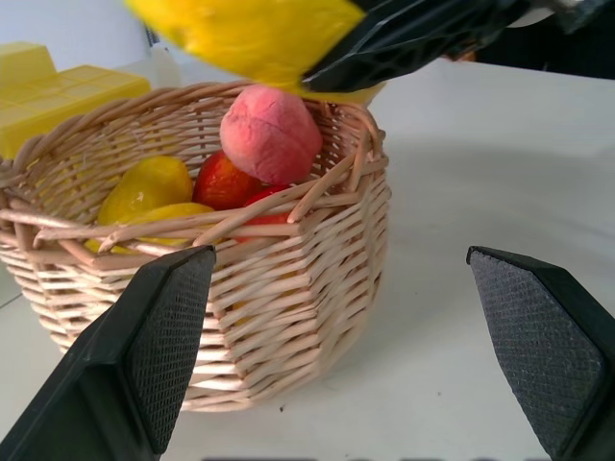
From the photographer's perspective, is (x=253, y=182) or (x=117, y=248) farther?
(x=253, y=182)

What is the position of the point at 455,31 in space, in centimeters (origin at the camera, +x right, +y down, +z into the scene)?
(4.2, -5.8, 10.7)

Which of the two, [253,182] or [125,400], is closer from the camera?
[125,400]

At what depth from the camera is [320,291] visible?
167 mm

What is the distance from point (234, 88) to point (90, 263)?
0.191 meters

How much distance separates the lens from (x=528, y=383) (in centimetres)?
7.8

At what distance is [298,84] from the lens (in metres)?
0.113

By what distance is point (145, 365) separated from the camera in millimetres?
64

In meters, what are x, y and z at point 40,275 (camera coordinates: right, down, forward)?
(-0.105, 0.017, 0.147)

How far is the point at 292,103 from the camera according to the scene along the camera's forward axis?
0.756 feet

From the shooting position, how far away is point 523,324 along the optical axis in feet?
0.258

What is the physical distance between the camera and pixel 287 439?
17.6 cm

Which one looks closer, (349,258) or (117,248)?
(117,248)

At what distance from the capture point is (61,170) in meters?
0.234

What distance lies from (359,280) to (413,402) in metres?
0.067

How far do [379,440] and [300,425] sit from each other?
0.123 feet

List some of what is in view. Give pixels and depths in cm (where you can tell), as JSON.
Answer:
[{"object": "banana", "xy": [258, 33], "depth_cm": 9.7}, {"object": "table", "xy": [460, 174]}, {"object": "wicker basket", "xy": [289, 299], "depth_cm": 15.5}]

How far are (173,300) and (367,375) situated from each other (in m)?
0.151
